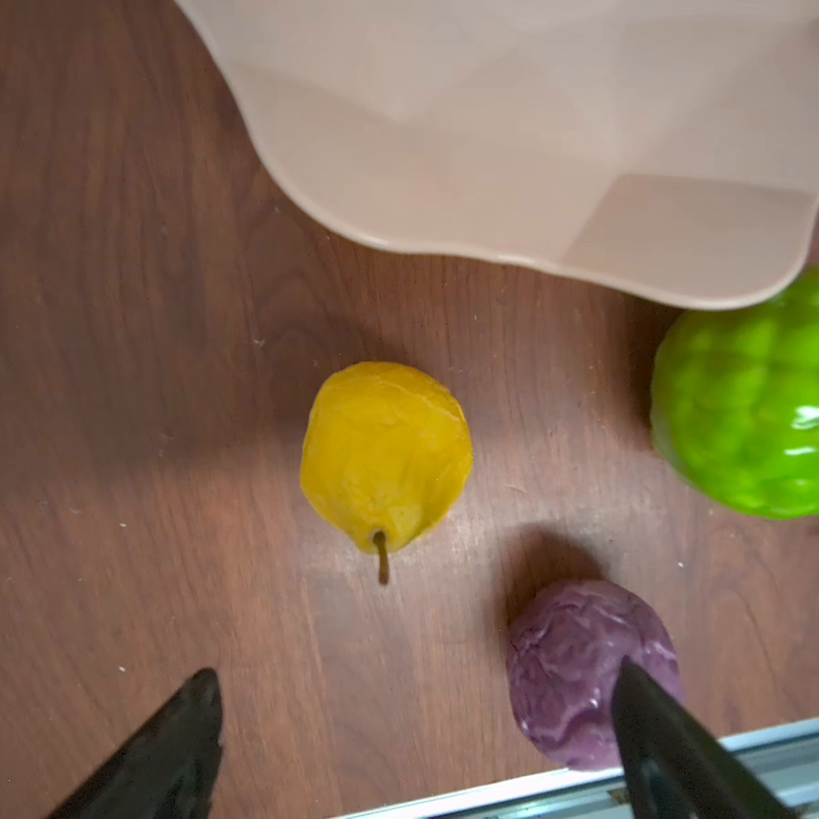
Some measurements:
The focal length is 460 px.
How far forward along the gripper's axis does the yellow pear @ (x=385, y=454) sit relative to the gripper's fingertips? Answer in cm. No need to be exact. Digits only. 4
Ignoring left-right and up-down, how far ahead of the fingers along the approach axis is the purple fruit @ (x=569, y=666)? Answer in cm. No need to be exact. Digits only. 4
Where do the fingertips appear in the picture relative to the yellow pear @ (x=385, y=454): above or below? below
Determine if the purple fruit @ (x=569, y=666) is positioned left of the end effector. no
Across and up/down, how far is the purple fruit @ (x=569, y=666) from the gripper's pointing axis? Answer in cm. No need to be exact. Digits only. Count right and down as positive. [5, 5]
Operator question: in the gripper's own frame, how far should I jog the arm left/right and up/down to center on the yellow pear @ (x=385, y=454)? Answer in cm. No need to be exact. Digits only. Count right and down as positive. [-1, -3]
